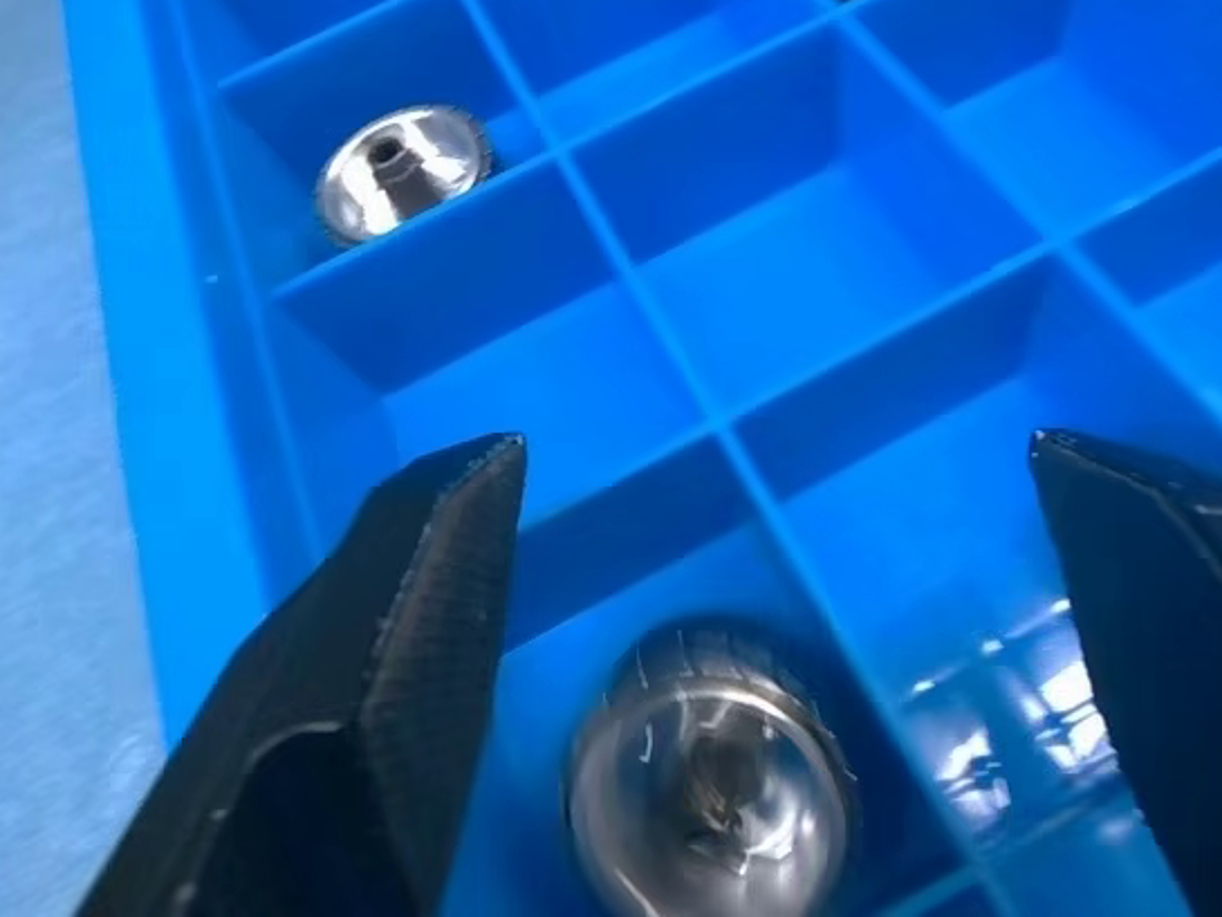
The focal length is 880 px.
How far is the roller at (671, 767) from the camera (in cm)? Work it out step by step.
Actual size ≈ 3.3 cm
Opposite edges: (566, 767), (848, 767)
Apparent size = 848 - 566 = 282 px
Depth = focal length × actual size / apparent size = 880 × 3.3 / 282 = 10.3 cm
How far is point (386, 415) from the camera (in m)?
0.16
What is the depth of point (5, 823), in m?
0.15
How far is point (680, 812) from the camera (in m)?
0.10
